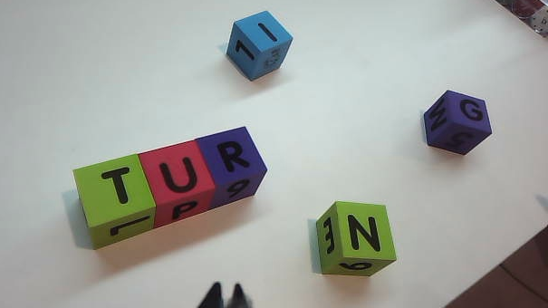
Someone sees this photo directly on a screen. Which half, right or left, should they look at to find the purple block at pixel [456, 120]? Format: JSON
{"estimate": "right"}

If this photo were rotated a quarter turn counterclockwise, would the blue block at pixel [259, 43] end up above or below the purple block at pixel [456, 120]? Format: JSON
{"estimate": "below"}

